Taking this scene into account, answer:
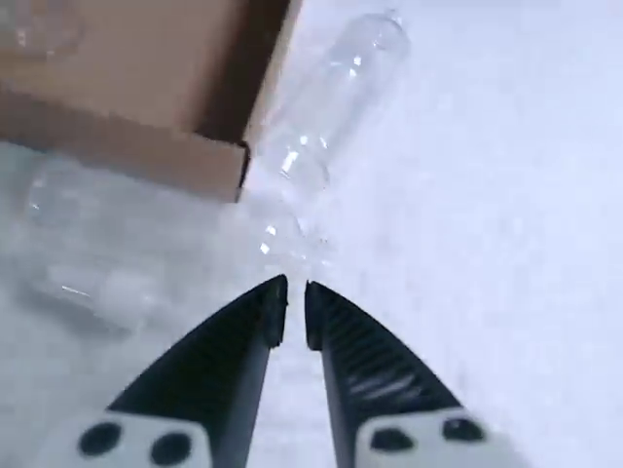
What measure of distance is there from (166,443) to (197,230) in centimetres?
14.4

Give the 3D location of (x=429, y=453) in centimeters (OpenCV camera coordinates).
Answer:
(1.8, 3.6, 7.2)

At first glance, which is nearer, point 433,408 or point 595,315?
point 433,408

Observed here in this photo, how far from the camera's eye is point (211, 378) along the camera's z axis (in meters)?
0.092

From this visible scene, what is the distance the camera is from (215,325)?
0.113 m

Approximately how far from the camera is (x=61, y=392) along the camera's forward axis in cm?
17.2

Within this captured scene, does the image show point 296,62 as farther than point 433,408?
Yes

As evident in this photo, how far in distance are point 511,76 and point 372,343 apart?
0.257 metres

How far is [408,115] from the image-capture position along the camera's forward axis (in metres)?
0.261

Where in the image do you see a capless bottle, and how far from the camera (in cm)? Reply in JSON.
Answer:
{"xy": [331, 106], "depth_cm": 25.0}

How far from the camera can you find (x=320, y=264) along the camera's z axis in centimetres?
21.5

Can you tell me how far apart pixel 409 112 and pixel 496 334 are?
13.4 centimetres

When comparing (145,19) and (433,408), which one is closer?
(433,408)

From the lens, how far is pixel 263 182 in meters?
0.223

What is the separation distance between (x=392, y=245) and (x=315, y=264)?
43mm

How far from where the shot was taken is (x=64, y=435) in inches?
2.85

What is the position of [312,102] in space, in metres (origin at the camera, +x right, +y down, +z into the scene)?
(-0.004, -0.074, 0.248)

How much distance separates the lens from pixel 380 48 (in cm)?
27.6
